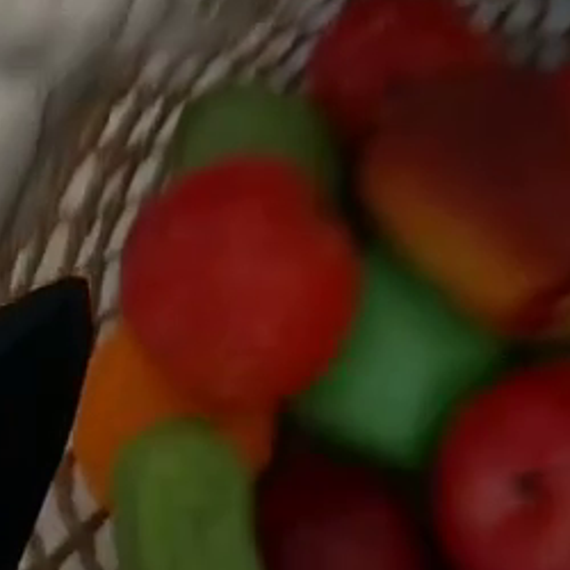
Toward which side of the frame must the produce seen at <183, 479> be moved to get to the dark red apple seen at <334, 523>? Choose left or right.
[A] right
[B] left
[A]
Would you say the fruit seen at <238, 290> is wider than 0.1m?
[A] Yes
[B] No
[B]
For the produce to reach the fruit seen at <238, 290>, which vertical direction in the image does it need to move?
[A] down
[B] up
[B]
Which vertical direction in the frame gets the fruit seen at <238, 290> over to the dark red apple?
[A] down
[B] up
[A]
